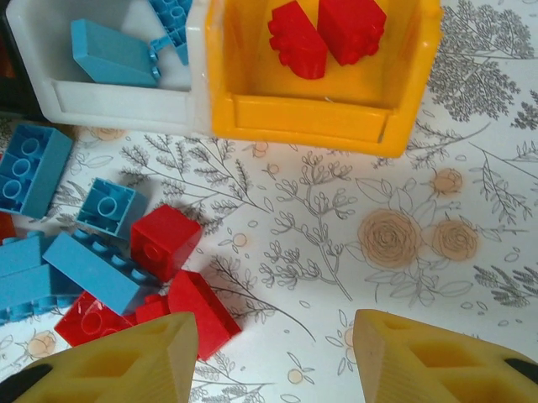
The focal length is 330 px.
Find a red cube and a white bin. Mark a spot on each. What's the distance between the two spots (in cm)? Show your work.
Red cube: pixel (164, 239), depth: about 19.6 cm
White bin: pixel (118, 101), depth: about 21.1 cm
Offset in the image plane: about 9.5 cm
Depth offset = 21.1 - 19.6 = 1.5 cm
Distance = sqrt(offset in the image plane^2 + depth offset^2) = sqrt(9.5^2 + 1.5^2) = 9.6 cm
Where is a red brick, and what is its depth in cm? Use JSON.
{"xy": [201, 311], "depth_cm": 17.8}
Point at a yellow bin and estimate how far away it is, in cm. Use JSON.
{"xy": [311, 117], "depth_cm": 19.6}
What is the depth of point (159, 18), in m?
0.247
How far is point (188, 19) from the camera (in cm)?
17.7
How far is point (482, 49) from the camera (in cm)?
24.4
